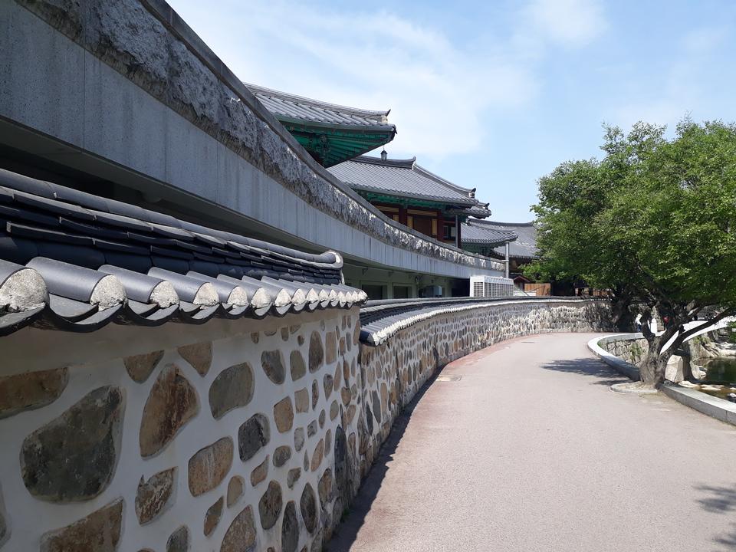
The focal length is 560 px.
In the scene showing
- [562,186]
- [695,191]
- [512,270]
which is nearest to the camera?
[695,191]

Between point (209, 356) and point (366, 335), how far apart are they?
12.5 feet

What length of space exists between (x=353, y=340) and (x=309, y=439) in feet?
6.25

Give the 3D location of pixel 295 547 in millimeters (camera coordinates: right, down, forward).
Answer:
(-494, 1855, 3812)

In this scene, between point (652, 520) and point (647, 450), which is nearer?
point (652, 520)

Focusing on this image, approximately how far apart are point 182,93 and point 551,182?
1282cm

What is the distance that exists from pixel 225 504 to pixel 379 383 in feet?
16.8

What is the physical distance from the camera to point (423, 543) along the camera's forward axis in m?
4.97

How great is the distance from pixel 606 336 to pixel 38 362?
27953 mm

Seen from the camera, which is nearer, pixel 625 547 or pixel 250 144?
pixel 625 547

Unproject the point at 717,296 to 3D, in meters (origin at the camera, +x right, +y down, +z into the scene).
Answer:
(7.15, 0.41, 11.41)

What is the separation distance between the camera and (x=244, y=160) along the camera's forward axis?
19.9 ft

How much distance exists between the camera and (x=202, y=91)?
16.1ft

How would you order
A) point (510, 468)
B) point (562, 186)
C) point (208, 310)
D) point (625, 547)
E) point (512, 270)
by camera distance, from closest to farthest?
point (208, 310) < point (625, 547) < point (510, 468) < point (562, 186) < point (512, 270)

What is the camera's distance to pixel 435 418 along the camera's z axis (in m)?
9.82

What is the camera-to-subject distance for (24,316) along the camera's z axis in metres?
1.19

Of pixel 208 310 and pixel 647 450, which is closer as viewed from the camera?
pixel 208 310

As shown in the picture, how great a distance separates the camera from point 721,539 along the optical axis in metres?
5.06

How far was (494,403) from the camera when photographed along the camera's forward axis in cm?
1120

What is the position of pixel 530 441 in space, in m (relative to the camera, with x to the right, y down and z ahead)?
(2.44, 2.49, 8.38)

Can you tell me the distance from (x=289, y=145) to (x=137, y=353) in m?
5.86

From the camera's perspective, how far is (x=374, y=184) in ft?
80.6

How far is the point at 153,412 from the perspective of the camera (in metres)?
2.22
